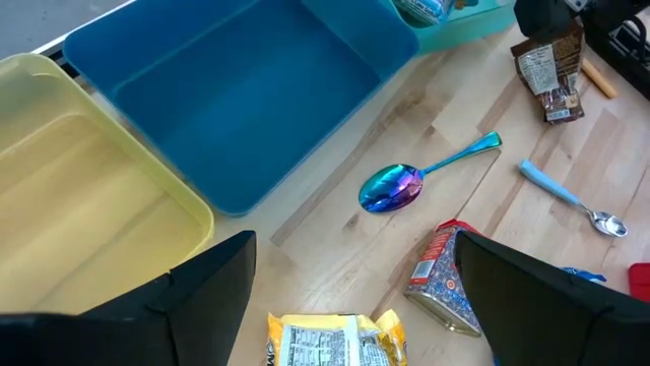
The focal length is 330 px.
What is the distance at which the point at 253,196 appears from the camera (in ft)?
0.997

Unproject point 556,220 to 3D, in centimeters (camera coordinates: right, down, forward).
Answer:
(27.1, 4.0, 38.7)

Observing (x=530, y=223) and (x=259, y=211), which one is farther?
(x=530, y=223)

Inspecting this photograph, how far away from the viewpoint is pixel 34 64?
236mm

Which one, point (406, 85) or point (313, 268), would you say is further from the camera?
point (406, 85)

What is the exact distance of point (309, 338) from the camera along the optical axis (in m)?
0.254

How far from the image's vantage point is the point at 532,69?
0.425m

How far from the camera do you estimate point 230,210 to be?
0.967ft

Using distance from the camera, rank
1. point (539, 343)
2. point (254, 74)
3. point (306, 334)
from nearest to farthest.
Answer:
point (539, 343), point (306, 334), point (254, 74)

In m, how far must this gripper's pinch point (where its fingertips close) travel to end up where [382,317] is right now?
0.205

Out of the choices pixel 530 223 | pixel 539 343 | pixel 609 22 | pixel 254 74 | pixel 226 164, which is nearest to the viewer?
pixel 539 343

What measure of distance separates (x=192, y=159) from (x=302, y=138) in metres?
0.106

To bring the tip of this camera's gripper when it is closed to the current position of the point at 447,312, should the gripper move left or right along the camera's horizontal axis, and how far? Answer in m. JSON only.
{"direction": "right", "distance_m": 0.092}

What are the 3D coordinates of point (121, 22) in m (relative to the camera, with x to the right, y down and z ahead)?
(-0.167, -0.132, 0.263)

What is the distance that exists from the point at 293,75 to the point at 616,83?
49.6 centimetres

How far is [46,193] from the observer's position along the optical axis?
0.261 m

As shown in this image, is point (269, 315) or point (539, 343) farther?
point (269, 315)

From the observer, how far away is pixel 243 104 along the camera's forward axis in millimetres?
328

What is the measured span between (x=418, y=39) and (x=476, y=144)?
0.136m

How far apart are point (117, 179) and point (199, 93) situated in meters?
0.109

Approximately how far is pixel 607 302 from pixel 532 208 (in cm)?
37.1

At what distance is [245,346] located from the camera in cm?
26.6

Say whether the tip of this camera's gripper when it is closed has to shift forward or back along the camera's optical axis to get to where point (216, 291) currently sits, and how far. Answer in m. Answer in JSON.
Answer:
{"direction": "back", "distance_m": 0.033}

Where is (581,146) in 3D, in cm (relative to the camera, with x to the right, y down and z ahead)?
(33.8, -5.2, 43.3)

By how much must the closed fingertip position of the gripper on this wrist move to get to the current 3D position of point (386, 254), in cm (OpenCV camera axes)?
(4.7, 4.7, 21.1)

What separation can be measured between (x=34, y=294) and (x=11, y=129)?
133mm

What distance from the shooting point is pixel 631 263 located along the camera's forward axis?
396 millimetres
